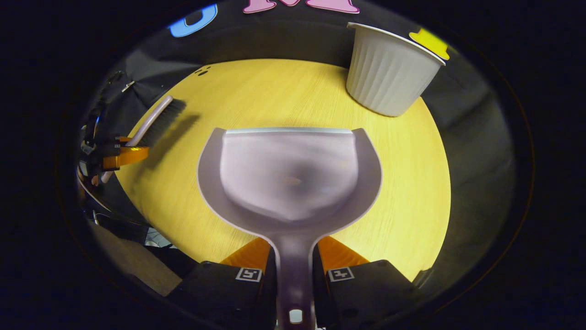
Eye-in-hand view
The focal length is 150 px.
> If I'm looking through this camera, how far away is the spot at <215, 162>?
about 0.164 m
> Estimate the true distance between the spot at <300, 122> and the lilac dustpan at <288, 174>.
about 0.127 m
> Which one's nearer, the lilac dustpan at <288, 174> or the spot at <183, 194>?
the lilac dustpan at <288, 174>
> Which of the spot at <300, 122> or the spot at <237, 243> is the shorter distance from the camera?
the spot at <237, 243>
